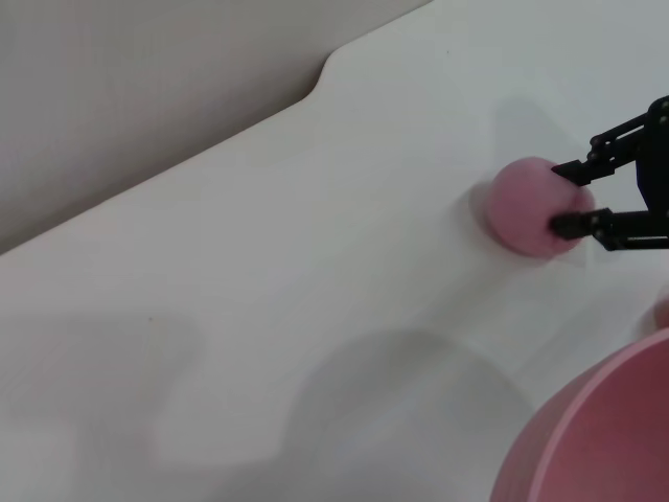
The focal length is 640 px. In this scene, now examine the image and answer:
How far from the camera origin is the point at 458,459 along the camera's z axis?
32.6cm

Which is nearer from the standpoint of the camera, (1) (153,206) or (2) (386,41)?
(1) (153,206)

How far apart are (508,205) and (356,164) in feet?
0.323

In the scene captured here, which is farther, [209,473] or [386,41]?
[386,41]

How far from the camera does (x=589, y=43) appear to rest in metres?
0.526

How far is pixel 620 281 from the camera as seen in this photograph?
1.331ft

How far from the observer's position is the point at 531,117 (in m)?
0.467

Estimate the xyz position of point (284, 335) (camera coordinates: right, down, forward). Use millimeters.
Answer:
(-23, 44, 342)

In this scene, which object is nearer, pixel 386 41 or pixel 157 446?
pixel 157 446

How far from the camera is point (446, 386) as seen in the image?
345 mm

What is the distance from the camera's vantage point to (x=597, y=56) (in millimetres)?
518

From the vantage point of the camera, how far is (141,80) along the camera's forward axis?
347 millimetres

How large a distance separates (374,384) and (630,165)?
0.263 m

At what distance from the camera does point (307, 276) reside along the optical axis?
14.28 inches

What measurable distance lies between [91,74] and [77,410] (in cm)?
16.4

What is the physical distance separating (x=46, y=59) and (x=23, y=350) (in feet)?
0.455

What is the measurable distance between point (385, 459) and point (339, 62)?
0.277 metres

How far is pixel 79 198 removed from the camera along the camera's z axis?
38.7cm

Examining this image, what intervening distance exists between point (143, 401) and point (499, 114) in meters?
0.313

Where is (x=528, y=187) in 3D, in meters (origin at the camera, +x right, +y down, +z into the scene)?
(0.118, -0.039, 0.377)

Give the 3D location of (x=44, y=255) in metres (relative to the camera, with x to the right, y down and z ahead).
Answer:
(-0.150, 0.001, 0.340)
